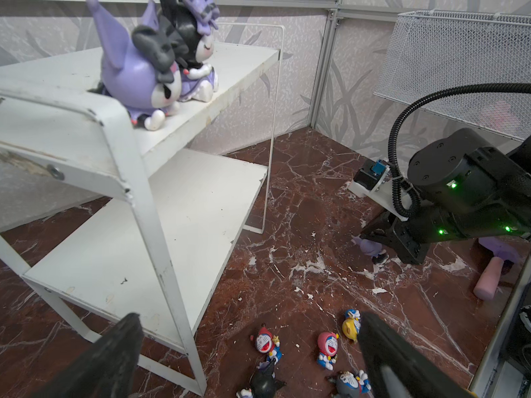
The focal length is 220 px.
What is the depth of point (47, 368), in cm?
31.7
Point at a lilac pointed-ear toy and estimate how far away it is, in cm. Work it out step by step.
Position in the image: (139, 68)
Opposite edges: (101, 67), (176, 57)
Apparent size = sqrt((176 - 101)^2 + (67 - 57)^2) = 76 px
Real size: about 3.2 cm
Distance from the camera = focal length * real size / apparent size = 220 * 3.2 / 76 = 9.3 cm
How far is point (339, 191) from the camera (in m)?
0.628
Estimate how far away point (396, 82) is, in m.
0.664
